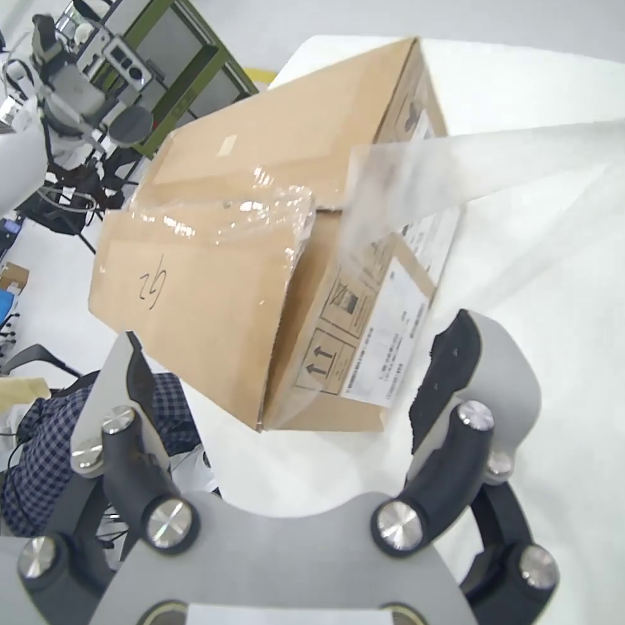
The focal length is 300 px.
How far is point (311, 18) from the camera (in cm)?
182.9
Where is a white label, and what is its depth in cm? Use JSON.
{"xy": [400, 312], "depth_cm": 22.9}
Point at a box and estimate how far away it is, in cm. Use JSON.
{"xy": [290, 344], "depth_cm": 15.6}
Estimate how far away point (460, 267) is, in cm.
26.4
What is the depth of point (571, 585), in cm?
16.5
